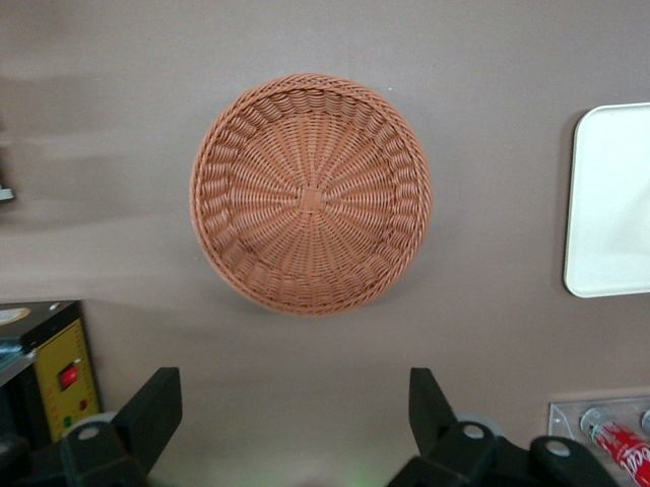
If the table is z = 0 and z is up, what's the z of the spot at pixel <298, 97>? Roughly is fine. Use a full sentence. Measured up from the table, the spot at pixel <298, 97> is at 0.04 metres.
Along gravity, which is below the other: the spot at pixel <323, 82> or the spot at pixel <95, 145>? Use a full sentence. Of the spot at pixel <323, 82> and the spot at pixel <95, 145>, the spot at pixel <95, 145> is lower.
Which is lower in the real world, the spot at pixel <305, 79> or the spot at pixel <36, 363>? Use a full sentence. The one that's lower is the spot at pixel <305, 79>.
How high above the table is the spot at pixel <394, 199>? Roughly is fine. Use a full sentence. Relative to the table, the height of the spot at pixel <394, 199> is 0.02 metres.
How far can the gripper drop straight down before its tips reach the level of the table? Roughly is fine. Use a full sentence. The fingertips are 0.39 metres off the table.
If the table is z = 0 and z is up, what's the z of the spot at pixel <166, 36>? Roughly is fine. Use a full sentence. Relative to the table, the height of the spot at pixel <166, 36> is 0.00 metres.
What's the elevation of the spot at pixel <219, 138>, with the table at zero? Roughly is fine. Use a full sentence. Measured up from the table, the spot at pixel <219, 138> is at 0.04 metres.
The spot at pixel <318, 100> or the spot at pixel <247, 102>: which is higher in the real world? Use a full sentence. Of the spot at pixel <318, 100> and the spot at pixel <247, 102>, the spot at pixel <247, 102> is higher.
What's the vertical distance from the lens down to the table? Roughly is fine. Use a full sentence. The lens's height over the table is 0.53 metres.
